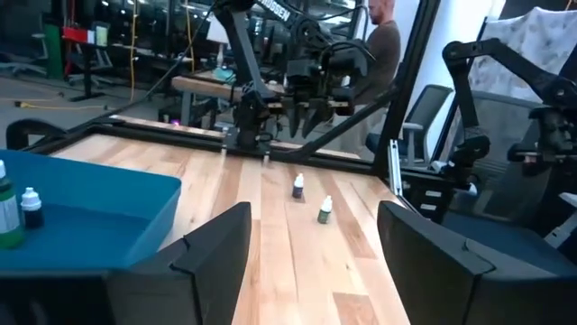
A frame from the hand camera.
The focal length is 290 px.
Input: Robot, how far forward along the approach axis is the bottle at pixel (327, 203) from your fingertips?
Output: About 13.8 inches.
Input: how far is the cap at pixel (31, 203) off the gripper centerline, left or right?
Output: 12.5 inches left.
Input: distance left right from fingers to the bottle at pixel (327, 203)?
Output: 2.0 inches right.
Input: How much more must the gripper move forward for its fingers to be level with the cap at pixel (31, 203)?
Output: About 8.2 inches.
